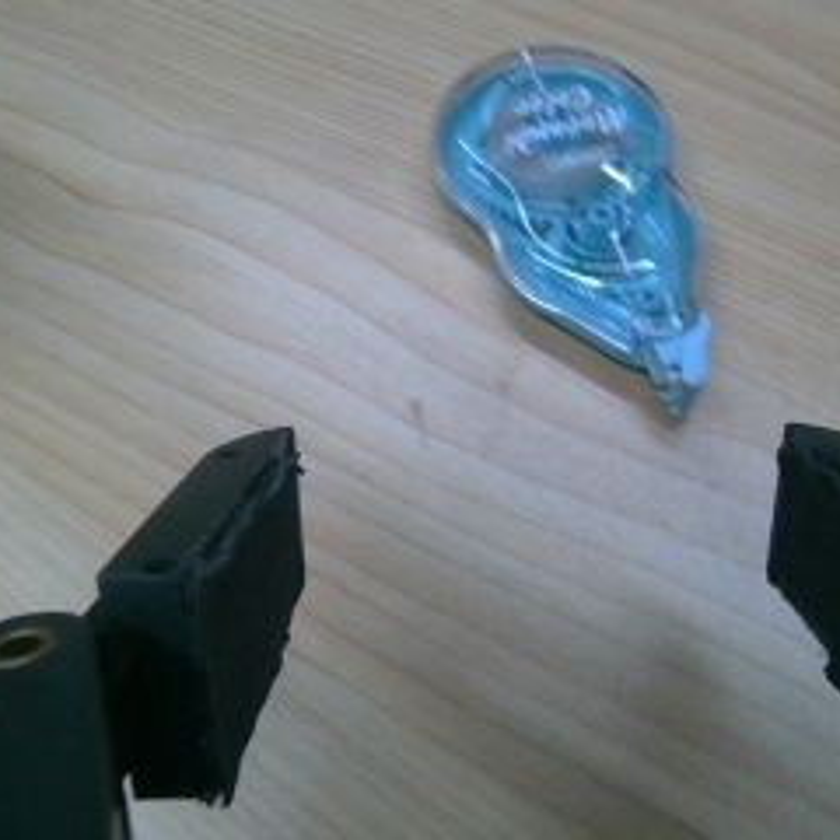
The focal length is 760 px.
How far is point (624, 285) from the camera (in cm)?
14.5
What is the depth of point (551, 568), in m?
0.131
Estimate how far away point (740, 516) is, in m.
0.134
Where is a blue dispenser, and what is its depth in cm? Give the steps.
Position in the image: (579, 187)
Opposite edges: (515, 288), (670, 179)
Size in the image = sqrt((670 - 515)**2 + (288 - 179)**2) = 189 px
Real size ~ 3.9 cm
Distance from the camera = focal length * real size / size in the image = 760 * 3.9 / 189 = 15.7 cm
